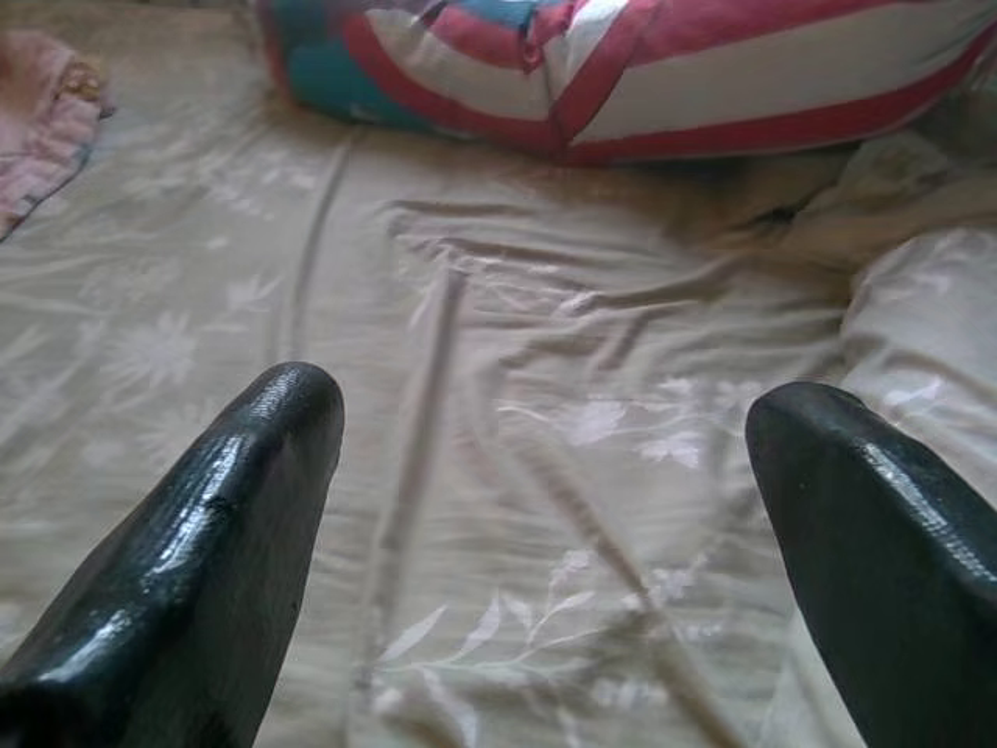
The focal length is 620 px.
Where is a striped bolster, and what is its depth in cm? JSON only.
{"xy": [686, 70], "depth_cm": 62.8}
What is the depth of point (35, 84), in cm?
80.7
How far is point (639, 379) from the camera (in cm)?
54.5
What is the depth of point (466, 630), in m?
0.375
